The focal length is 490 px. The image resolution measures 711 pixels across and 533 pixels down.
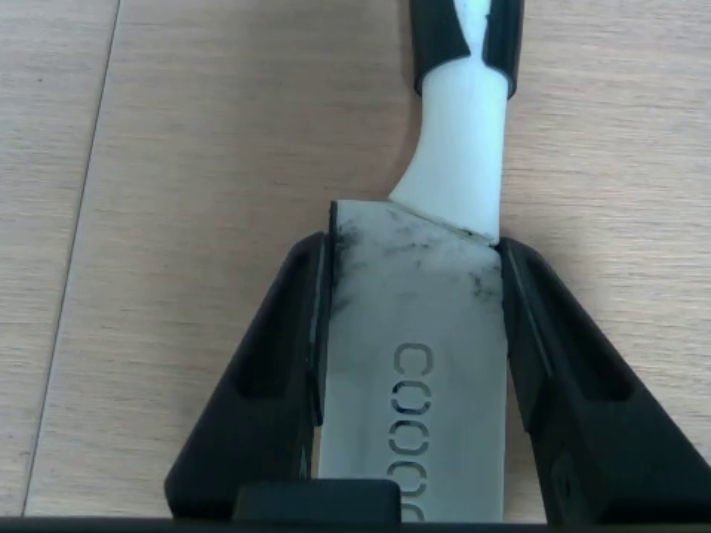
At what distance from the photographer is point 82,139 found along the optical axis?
158 mm

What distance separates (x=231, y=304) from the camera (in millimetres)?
143

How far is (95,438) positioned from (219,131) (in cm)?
9.8

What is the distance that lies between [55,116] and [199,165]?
5.0cm

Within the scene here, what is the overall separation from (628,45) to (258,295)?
0.154m

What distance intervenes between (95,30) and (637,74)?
188mm

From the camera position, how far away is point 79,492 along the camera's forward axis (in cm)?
13.0

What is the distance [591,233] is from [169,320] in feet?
0.430

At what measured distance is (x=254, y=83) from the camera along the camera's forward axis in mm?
164

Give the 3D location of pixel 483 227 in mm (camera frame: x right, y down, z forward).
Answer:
(35, -11, 132)

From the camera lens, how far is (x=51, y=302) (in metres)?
0.143

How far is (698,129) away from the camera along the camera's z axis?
0.159m

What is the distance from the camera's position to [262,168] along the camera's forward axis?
15.5cm

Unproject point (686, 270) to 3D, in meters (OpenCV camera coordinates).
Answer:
(0.105, 0.001, 0.147)

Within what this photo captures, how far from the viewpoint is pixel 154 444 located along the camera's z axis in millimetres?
133

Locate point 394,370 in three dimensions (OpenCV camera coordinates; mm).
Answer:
(10, 26, 121)

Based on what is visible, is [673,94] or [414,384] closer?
[414,384]

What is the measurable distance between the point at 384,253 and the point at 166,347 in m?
0.068

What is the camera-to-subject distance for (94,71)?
16.5 centimetres
